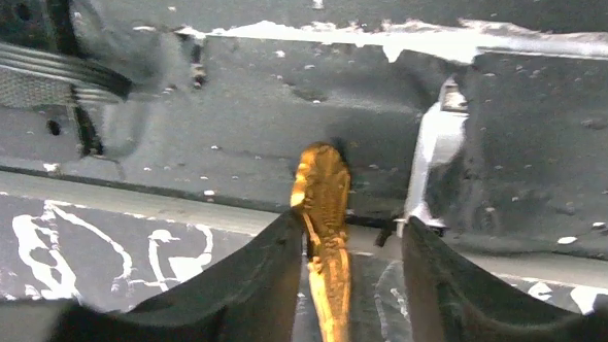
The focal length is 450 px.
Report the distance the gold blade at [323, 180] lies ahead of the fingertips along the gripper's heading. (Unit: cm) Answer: 0.6
